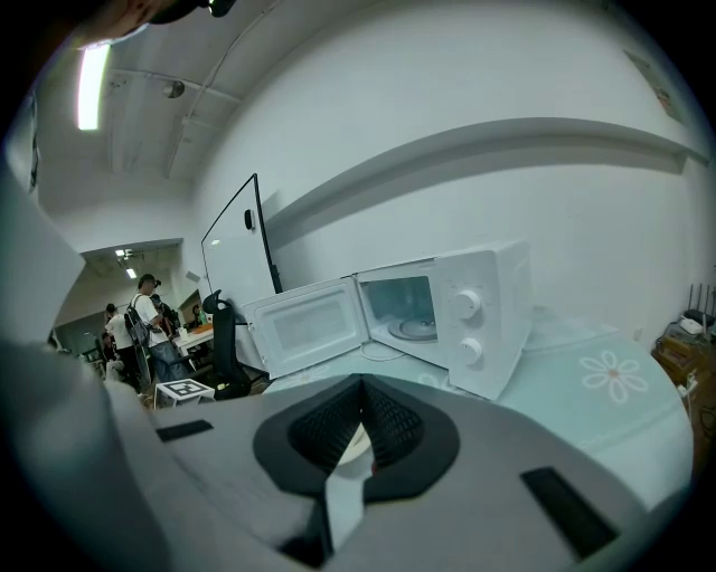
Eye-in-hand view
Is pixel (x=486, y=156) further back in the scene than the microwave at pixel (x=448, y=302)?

Yes.

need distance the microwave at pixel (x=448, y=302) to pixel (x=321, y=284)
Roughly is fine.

Just about 373 mm.

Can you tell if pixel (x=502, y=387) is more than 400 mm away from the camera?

No.

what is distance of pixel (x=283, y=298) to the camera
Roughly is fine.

About 477 mm.

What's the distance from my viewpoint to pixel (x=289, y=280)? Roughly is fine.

It's 1234 mm away.

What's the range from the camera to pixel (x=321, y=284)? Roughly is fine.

It's 518 mm away.

